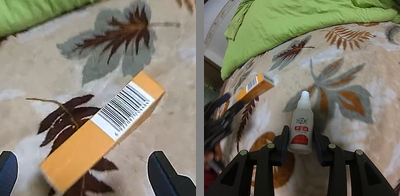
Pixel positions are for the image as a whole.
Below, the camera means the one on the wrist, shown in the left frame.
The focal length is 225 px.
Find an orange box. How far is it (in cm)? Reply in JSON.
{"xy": [103, 132], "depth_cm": 14.1}
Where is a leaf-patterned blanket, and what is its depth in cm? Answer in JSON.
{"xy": [194, 71], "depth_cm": 21.2}
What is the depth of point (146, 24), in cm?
28.3
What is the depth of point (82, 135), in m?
0.14
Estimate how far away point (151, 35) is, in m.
0.27
